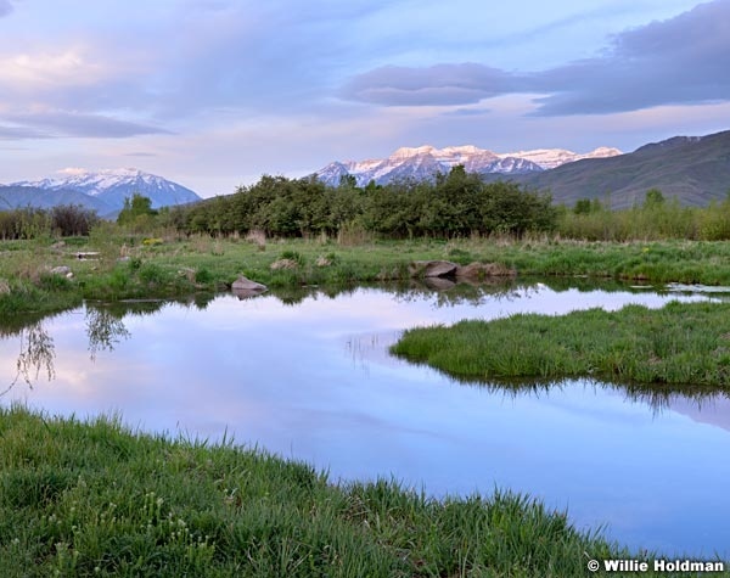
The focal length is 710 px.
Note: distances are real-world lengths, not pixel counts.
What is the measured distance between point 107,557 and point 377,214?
3174 cm

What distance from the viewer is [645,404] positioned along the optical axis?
7.63m

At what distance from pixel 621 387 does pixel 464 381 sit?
1841 mm

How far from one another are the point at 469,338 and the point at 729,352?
3.42 meters

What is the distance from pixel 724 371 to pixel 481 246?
825 inches

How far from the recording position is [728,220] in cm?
3575

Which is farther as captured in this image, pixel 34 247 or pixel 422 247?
pixel 422 247

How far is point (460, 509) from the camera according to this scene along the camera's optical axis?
4270 mm

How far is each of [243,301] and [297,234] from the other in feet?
69.5

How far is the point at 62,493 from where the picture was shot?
13.0ft

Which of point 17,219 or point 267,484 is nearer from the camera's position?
point 267,484

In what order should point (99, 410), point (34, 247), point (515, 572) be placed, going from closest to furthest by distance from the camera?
point (515, 572), point (99, 410), point (34, 247)

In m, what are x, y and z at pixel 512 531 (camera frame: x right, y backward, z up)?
(0.81, -3.87, -1.32)

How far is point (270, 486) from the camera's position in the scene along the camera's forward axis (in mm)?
4504

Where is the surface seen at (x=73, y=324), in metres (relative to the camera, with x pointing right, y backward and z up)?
(-5.30, -12.91, -0.64)

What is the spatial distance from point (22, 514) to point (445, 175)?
109ft

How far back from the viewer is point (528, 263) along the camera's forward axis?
2411 cm

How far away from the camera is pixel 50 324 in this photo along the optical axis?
42.2 feet

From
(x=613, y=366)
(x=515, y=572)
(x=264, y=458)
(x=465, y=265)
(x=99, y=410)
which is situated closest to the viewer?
(x=515, y=572)

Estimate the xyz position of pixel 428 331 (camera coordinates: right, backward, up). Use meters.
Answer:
(1.03, -11.40, -0.68)

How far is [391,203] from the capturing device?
34906 mm

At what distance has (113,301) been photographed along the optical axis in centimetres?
1612
